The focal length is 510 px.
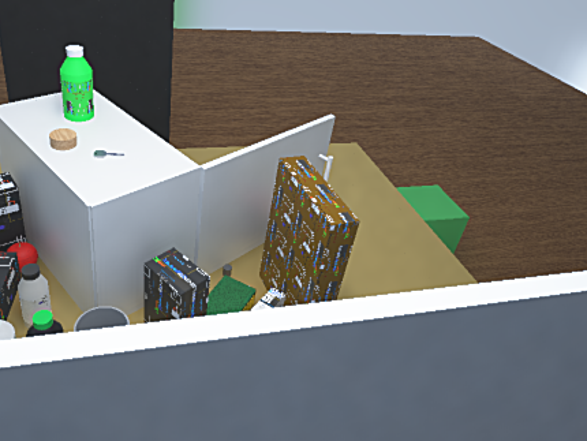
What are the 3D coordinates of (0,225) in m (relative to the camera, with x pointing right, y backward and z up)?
(-0.583, -0.966, -0.013)

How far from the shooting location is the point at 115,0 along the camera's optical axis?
213.3cm

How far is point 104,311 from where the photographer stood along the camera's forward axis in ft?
2.785

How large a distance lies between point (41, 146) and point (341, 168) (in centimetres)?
90.9

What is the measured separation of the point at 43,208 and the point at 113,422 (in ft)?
2.244

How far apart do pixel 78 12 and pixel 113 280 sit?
1.712 meters

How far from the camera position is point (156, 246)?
93.1 centimetres

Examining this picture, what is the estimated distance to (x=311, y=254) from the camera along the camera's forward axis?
88.4 cm

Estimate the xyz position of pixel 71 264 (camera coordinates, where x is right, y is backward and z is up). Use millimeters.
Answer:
(-409, -914, -82)

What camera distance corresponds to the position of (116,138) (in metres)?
0.939

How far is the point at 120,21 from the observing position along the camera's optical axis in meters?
2.195

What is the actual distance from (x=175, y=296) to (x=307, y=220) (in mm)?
256

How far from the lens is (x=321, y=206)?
845 millimetres

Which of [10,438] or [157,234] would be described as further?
[157,234]

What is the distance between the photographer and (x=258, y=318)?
36.0cm
